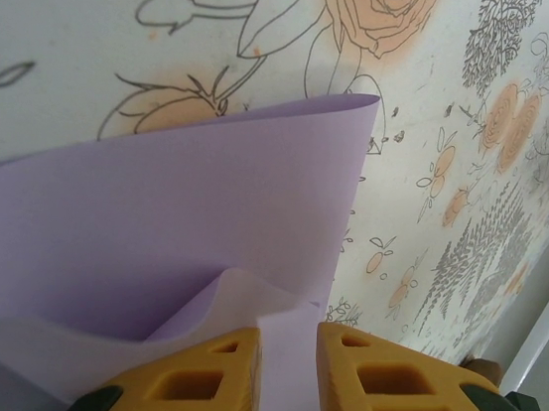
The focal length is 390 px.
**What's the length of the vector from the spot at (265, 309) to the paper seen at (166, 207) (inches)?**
1.8 inches.

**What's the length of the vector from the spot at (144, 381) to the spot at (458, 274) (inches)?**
8.1 inches.

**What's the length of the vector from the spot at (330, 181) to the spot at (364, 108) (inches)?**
0.7 inches.

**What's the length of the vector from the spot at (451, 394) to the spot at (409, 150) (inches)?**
2.7 inches.

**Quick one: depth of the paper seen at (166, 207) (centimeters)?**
6.3 centimeters.

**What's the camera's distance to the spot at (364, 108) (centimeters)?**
8.2 centimeters.

